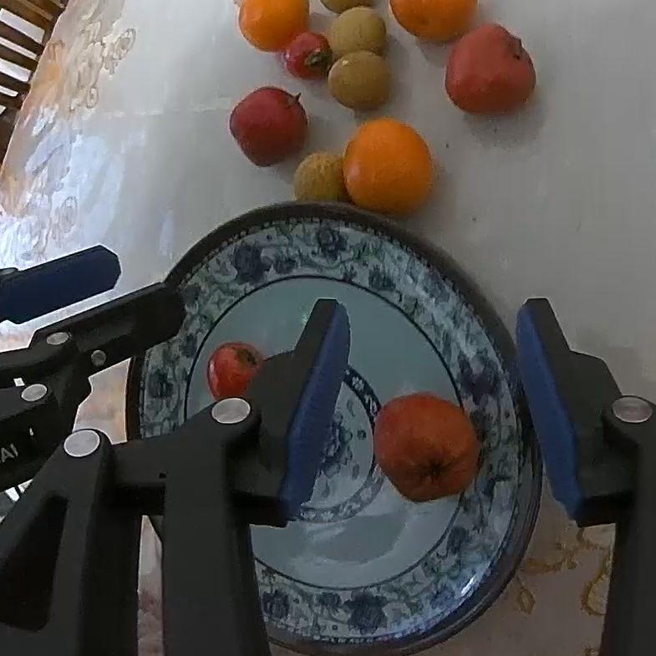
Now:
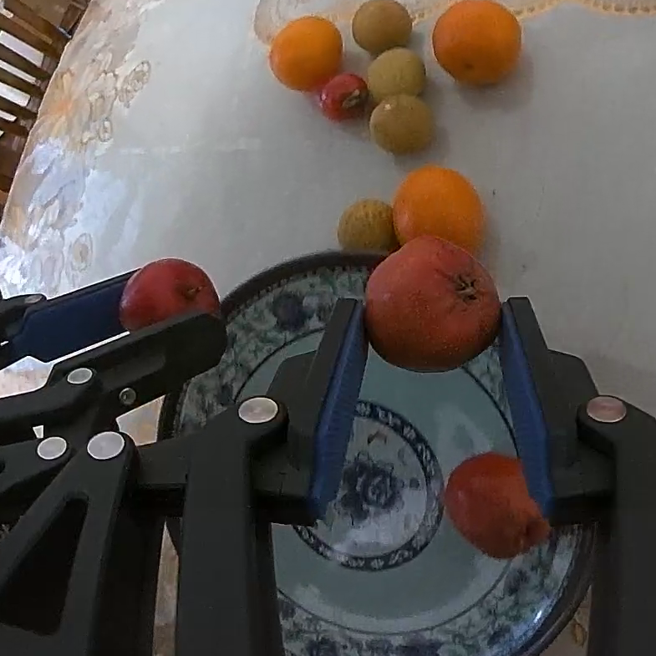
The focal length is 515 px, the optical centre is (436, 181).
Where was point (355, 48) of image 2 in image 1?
[321, 9]
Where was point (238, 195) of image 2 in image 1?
[209, 153]
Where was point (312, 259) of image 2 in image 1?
[269, 210]
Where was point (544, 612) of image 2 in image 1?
[483, 574]
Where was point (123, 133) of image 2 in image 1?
[107, 98]
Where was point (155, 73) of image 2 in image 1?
[139, 39]
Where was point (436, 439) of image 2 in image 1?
[381, 389]
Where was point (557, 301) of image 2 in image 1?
[506, 252]
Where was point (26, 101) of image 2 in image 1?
[26, 76]
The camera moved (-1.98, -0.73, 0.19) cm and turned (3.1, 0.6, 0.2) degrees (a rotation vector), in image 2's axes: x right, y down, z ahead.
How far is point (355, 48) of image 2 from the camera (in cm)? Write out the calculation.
In image 1: (321, 9)
Lens distortion: too large to triangulate
Depth by eye ~ 24.7 cm
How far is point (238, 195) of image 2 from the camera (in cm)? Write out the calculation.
In image 1: (209, 153)
Lens distortion: too large to triangulate
Depth by eye ~ 23.6 cm
